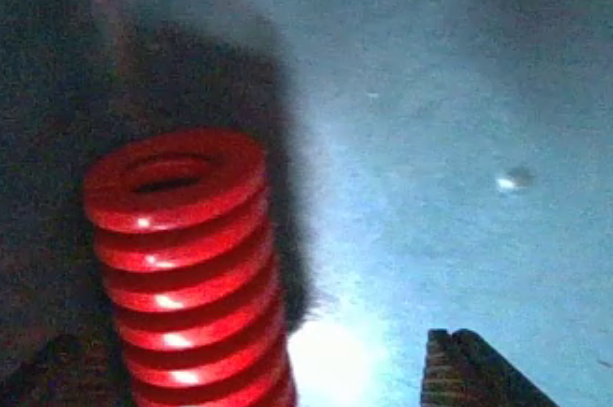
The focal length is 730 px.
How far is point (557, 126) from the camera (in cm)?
12.4
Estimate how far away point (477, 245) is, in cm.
13.4
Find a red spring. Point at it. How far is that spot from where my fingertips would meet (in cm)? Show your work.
Where the fingertips would meet: at (261, 367), depth ≈ 9.5 cm
Red spring: at (174, 200), depth ≈ 10.8 cm
Forward = object depth - fingertip depth = 10.8 - 9.5 = 1.3 cm
Right of the fingertips ≈ -1.3 cm
Down from the fingertips ≈ -2.0 cm
Total distance = √(forward² + right² + down²) = √(1.3² + (-1.3)² + (-2.0)²) = 2.7 cm
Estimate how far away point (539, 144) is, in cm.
12.6
